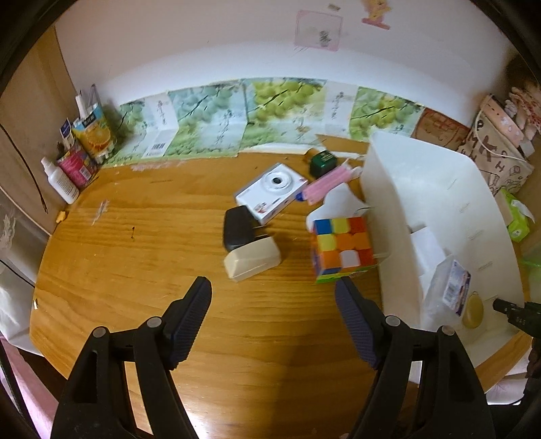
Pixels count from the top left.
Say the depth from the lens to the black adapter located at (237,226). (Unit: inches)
Close to 9.6in.
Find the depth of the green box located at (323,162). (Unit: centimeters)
I'd estimate 27.6cm.
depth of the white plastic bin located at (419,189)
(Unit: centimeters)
It's 29.9cm away.
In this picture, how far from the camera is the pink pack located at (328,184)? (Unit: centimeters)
Maybe 27.5cm.
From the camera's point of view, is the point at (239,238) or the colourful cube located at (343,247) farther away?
The point at (239,238), by depth.
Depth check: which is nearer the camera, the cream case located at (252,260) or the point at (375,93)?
The cream case located at (252,260), I think.
